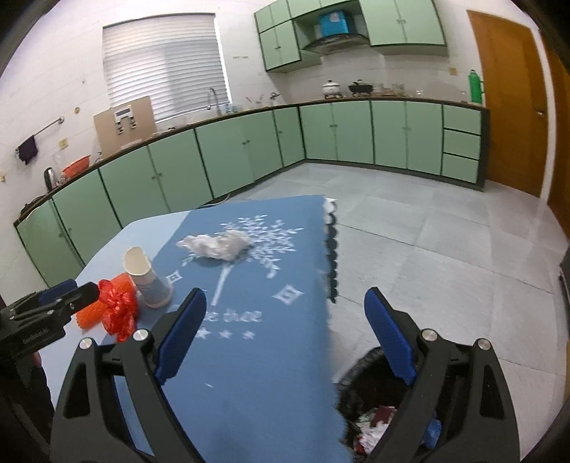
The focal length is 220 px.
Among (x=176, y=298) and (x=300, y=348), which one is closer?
(x=300, y=348)

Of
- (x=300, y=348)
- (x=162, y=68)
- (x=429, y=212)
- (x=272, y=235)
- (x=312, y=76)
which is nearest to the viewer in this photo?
(x=300, y=348)

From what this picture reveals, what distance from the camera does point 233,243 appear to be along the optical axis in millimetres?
309

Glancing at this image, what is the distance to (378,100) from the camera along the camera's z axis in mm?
1661

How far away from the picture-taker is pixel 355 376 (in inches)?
12.36

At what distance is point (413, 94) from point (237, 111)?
6.762 ft

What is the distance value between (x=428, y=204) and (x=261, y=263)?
1503 millimetres

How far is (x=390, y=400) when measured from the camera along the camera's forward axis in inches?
14.98

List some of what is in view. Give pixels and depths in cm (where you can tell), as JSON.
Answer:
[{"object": "black bin", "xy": [366, 388], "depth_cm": 34.9}, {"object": "green flask", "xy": [475, 86]}]

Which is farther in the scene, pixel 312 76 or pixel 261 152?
pixel 312 76

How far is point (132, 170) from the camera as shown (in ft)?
4.25

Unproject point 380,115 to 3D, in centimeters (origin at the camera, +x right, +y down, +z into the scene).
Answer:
(90.3, -112.4, 173.3)

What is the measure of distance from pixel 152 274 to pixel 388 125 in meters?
2.17

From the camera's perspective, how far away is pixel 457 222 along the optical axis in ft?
3.59

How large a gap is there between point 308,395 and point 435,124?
2105mm

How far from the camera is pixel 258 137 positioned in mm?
2041

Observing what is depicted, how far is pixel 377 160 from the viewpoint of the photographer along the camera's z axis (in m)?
2.01

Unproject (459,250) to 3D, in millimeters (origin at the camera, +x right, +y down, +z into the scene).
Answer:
(922, 90, 896)
